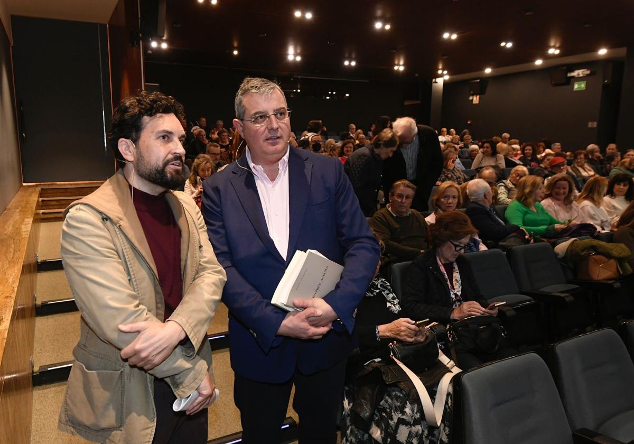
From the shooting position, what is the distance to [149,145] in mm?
1251

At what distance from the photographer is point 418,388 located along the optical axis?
5.79 ft

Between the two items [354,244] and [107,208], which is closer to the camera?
[107,208]

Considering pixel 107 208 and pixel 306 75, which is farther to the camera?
pixel 306 75

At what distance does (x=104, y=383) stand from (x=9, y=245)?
2.16 meters

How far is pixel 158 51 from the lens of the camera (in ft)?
36.6

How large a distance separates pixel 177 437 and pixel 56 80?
810 cm

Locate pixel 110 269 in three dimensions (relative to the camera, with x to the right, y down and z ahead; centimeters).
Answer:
(-53, 12, 113)

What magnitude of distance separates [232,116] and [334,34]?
6822mm

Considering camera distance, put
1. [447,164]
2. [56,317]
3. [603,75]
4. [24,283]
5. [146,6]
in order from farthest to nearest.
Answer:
[603,75], [447,164], [146,6], [56,317], [24,283]

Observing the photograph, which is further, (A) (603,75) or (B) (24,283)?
(A) (603,75)

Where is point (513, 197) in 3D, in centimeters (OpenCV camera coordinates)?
(240, -29, 541)

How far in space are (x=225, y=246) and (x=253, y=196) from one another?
0.19 m

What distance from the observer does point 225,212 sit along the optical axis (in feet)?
4.81

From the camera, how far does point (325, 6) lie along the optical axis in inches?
265

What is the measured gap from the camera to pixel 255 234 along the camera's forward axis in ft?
4.70

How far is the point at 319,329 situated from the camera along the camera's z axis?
1369mm

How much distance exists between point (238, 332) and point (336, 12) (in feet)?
22.2

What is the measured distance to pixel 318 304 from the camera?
137cm

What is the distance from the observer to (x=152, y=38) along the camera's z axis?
472cm

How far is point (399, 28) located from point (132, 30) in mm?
4982

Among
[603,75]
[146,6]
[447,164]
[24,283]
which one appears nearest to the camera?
[24,283]

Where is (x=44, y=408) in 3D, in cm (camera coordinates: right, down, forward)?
(-148, 101, 241)
